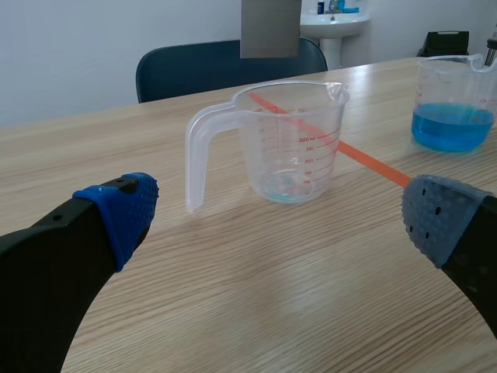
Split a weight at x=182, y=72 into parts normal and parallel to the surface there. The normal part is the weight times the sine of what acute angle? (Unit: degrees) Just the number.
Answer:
36
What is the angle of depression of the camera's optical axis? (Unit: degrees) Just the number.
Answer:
31
